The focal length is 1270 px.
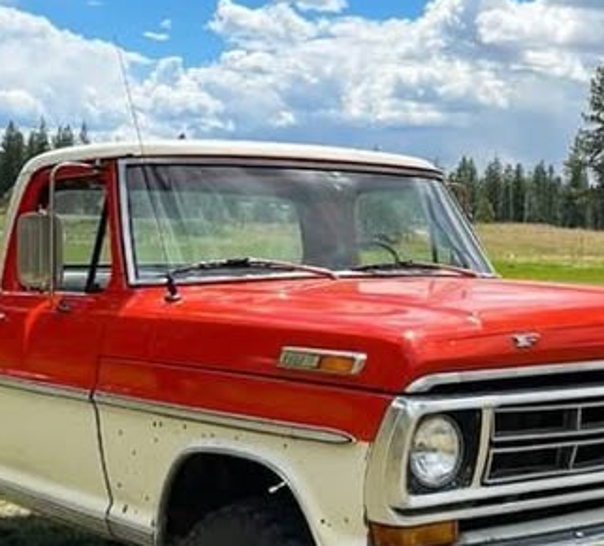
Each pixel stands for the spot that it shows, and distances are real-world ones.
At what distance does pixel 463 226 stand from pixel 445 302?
181 cm

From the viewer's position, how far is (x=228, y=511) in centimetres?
418

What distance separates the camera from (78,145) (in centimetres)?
559

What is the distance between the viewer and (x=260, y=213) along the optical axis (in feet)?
17.6

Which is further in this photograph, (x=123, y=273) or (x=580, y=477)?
(x=123, y=273)

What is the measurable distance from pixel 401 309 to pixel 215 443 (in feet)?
2.49

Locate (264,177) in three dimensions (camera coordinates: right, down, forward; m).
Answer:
(-0.16, -0.41, 5.42)

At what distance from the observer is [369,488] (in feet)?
11.7

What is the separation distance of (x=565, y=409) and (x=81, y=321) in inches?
78.5

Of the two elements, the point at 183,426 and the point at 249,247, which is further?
the point at 249,247

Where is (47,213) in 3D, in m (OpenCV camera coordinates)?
(-1.04, -0.24, 5.23)

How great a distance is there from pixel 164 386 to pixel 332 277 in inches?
40.7

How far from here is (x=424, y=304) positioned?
4.13 metres

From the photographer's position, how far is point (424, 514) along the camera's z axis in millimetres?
3588

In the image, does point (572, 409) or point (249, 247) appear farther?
point (249, 247)

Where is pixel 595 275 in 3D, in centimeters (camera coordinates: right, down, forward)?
(1003, 10, 4313)

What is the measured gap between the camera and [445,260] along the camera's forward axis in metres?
5.69

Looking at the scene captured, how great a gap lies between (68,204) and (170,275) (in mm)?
836

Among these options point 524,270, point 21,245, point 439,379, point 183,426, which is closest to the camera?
point 439,379

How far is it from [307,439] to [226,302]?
84 centimetres

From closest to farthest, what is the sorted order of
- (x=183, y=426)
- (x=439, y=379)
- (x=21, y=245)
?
(x=439, y=379) → (x=183, y=426) → (x=21, y=245)

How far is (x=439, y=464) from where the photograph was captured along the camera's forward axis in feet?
11.9

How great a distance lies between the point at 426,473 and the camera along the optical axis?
11.8ft
